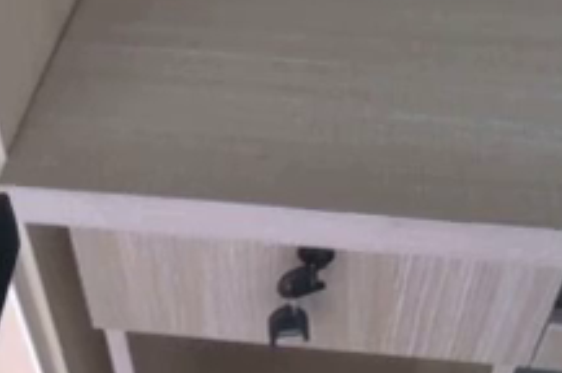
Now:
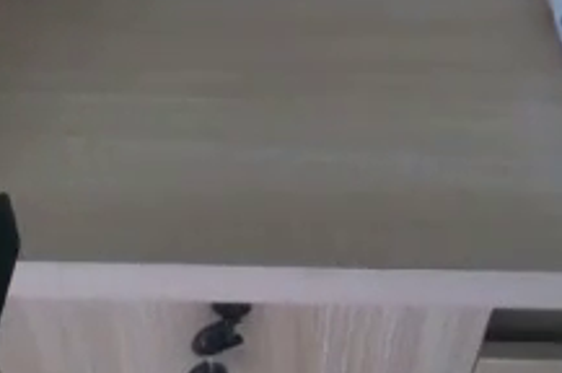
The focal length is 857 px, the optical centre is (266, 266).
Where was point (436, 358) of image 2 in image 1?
[507, 319]
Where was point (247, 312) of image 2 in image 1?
[330, 258]
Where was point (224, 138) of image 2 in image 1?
[317, 95]
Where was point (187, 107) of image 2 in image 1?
[283, 65]
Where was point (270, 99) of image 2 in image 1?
[362, 63]
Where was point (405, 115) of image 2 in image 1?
[491, 84]
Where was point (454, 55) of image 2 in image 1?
[541, 32]
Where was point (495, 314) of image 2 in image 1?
out of view
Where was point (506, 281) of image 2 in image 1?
out of view
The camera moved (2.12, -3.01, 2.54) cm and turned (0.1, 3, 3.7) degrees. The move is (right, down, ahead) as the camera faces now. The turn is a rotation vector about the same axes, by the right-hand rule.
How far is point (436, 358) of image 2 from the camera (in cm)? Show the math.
Match in image 1: (507, 319)
Lens distortion: small
Without the rotation = (507, 319) rotated by (-0.1, -3, -3.7) degrees = (462, 306)
Parallax in y = 306 - 358 = -52 px
Pixels from centre = 306 - 266 = 40 px
Depth = (focal length * move down - pixels from centre * move ahead) / parallax = (857 * (-3.01) - 40 * 2.54) / (-52) = (-2579.57 - 101.6) / (-52) = -2681.17 / (-52) = 51.6 cm
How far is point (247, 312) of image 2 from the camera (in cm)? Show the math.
Match in image 1: (330, 258)
Lens distortion: small
Without the rotation = (330, 258) rotated by (-0.1, -3, -3.7) degrees = (284, 257)
Parallax in y = 257 - 312 = -55 px
Pixels from centre = 257 - 266 = -9 px
Depth = (focal length * move down - pixels from centre * move ahead) / parallax = (857 * (-3.01) - (-9) * 2.54) / (-55) = (-2579.57 - (-22.86)) / (-55) = -2556.71 / (-55) = 46.5 cm
